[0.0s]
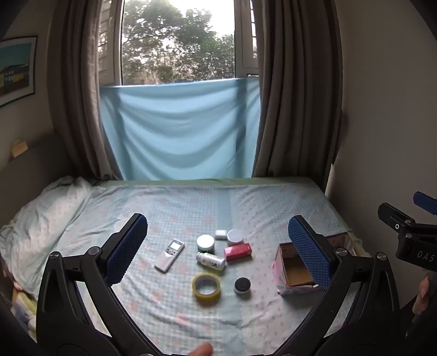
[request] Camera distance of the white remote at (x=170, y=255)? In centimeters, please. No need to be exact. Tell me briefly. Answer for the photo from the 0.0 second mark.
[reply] About 59 centimeters.
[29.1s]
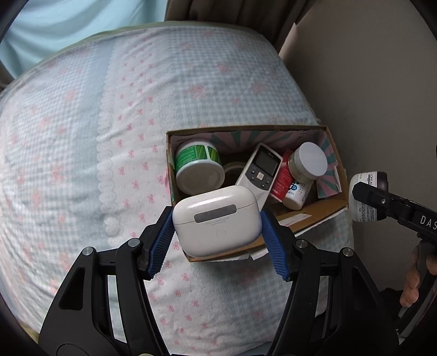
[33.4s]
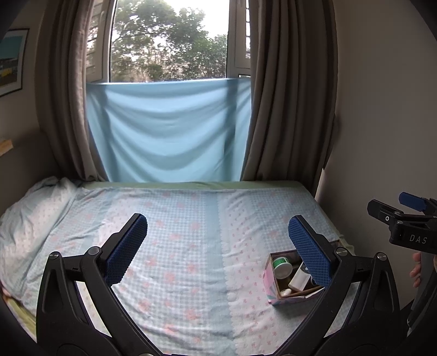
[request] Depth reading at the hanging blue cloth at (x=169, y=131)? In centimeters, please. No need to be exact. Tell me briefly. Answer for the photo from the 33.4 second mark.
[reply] Looks like 112 centimeters.
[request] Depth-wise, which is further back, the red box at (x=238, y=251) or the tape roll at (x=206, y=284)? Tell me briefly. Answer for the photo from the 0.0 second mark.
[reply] Farther: the red box
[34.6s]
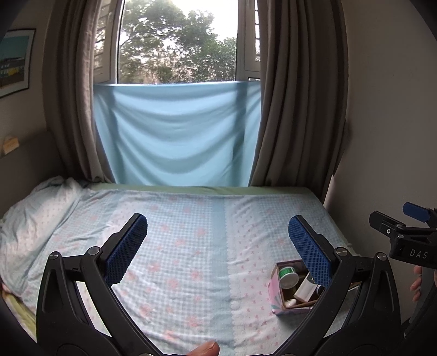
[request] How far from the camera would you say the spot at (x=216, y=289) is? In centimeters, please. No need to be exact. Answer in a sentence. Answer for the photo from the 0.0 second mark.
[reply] That's 45 centimeters.
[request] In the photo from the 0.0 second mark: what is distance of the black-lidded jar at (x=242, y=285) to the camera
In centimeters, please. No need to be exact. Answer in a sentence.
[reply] I'd estimate 46 centimeters.
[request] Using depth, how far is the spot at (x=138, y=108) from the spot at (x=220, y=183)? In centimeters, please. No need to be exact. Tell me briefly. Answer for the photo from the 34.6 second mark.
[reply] 83 centimeters
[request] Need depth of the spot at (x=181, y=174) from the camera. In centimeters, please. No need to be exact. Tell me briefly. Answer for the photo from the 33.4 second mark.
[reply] 127 centimeters, roughly.
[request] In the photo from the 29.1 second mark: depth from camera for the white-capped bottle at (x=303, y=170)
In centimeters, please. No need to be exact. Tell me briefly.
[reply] 27 centimeters.
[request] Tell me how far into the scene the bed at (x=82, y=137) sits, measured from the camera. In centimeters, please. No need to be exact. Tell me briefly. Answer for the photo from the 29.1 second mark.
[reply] Estimated at 28 centimeters.
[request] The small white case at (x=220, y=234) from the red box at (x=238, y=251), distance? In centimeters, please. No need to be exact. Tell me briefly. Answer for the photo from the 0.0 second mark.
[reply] Straight line: 13 centimeters.
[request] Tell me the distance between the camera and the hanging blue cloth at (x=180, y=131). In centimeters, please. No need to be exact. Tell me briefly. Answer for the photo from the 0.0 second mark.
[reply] Roughly 118 centimeters from the viewpoint.
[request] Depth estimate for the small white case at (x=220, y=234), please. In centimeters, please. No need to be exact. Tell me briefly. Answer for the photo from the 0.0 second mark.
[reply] Depth: 69 centimeters.
